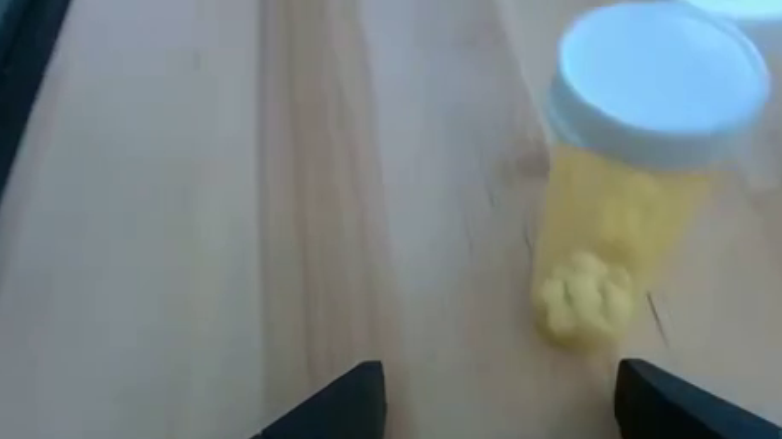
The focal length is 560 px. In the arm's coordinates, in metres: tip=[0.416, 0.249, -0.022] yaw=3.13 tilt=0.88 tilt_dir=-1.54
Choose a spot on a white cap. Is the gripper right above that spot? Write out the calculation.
White cap: at (659, 86)
Going straight down, the gripper lands at: (515, 390)
Gap right in the image ~ 0.022 m
Gap up in the image ~ 0.031 m
Image right, in the arm's axes = (cos(yaw), sin(yaw)) = (cos(3.13), sin(3.13)) = (-1.000, 0.012)
Image up, in the arm's axes = (-sin(yaw), cos(yaw)) = (-0.012, -1.000)
Move = gap right * image right + gap up * image up = 0.022 * (-1.000, 0.012) + 0.031 * (-0.012, -1.000) = (-0.022, -0.031) m
New position = tip + move = (0.416, 0.249) + (-0.022, -0.031) = (0.394, 0.218) m
Distance to move = sqrt((-0.022)**2 + (-0.031)**2) = 0.038 m
Lined up (within 0.02 m)? 0.038 >= 0.02, so no
